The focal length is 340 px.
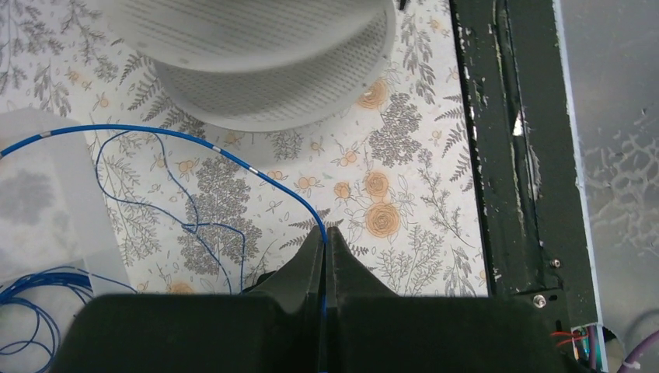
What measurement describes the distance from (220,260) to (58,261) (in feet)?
0.559

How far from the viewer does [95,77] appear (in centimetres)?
35.8

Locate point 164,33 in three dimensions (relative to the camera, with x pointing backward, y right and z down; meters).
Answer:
(-0.186, -0.094, -0.088)

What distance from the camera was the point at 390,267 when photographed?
38.4 centimetres

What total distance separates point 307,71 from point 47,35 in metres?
0.318

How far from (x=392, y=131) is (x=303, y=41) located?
0.209 meters

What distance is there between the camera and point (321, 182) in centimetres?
37.7

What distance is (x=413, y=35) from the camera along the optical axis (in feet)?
1.264

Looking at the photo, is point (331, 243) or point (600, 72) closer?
point (331, 243)

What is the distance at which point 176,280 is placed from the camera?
1.198 feet

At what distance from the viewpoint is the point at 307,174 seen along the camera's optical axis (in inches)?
14.81

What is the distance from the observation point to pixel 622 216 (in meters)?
0.403

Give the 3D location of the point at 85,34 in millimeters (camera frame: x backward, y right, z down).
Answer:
(-357, -266, -168)

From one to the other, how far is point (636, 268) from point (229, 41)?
51.5 centimetres

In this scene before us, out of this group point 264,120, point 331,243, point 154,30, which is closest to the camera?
point 331,243

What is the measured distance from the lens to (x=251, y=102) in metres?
0.246
